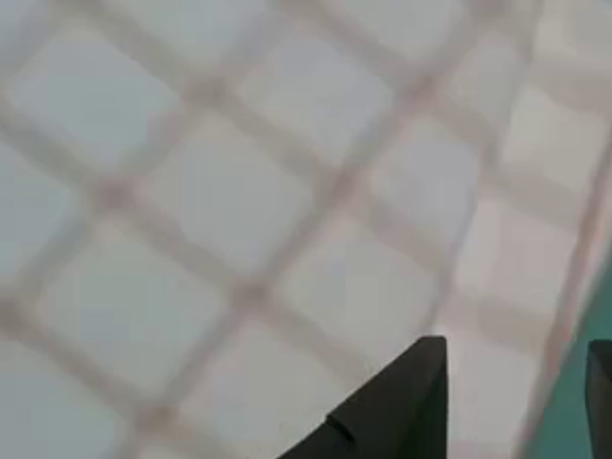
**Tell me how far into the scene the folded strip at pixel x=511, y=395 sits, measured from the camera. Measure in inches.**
10.5 inches

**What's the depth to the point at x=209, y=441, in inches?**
10.3 inches

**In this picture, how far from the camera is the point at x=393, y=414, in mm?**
74 millimeters

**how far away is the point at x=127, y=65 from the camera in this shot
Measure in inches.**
11.4 inches

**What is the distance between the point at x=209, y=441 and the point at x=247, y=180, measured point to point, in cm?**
10.2 centimeters

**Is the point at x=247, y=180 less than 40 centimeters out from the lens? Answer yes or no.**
yes

